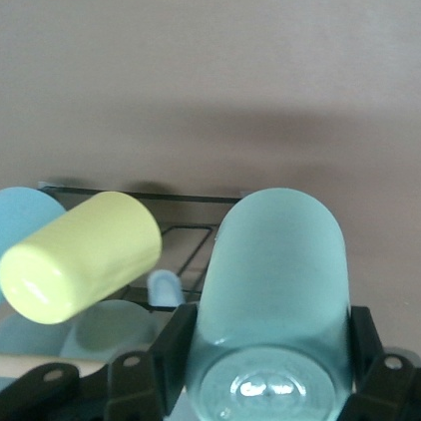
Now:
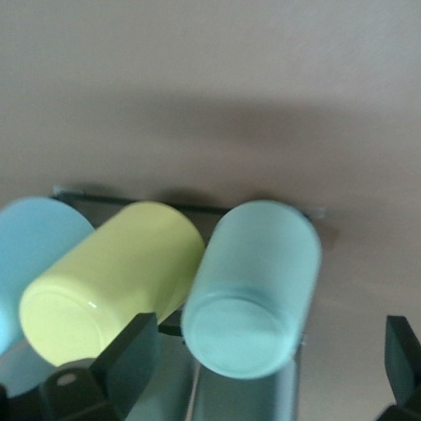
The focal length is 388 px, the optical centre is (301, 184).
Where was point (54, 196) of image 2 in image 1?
[38, 188]
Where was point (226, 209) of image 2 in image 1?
[188, 197]
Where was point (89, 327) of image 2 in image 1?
[52, 286]
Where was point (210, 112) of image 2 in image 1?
[169, 113]
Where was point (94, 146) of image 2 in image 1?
[72, 145]
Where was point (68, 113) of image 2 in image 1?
[48, 117]
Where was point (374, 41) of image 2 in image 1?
[307, 47]
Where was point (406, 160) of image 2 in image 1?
[342, 150]
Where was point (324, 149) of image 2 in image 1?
[270, 142]
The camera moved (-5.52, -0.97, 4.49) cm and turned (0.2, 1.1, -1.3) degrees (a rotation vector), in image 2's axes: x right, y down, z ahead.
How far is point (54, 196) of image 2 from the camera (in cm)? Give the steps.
Same point in image 1: (38, 188)
Lens distortion: small
Corrected for the turn = (38, 188) rotated by (-0.2, -1.1, 1.3) degrees = (27, 183)
Shift in x = 27 − 54 = -27 px
Pixels from centre = 27 − 301 = -274 px
Depth = (focal length × move right − pixels from centre × move ahead) / shift = (388 × (-5.52) − (-274) × 4.49) / (-27) = (-2141.76 − (-1230.26)) / (-27) = -911.5 / (-27) = 33.8 cm
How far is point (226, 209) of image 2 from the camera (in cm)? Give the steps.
Same point in image 1: (188, 197)
Lens distortion: small
Corrected for the turn = (188, 197) rotated by (-0.2, -1.1, 1.3) degrees = (180, 196)
Shift in x = 180 − 226 = -46 px
Pixels from centre = 180 − 301 = -121 px
Depth = (focal length × move right − pixels from centre × move ahead) / shift = (388 × (-5.52) − (-121) × 4.49) / (-46) = (-2141.76 − (-543.29)) / (-46) = -1598.47 / (-46) = 34.7 cm
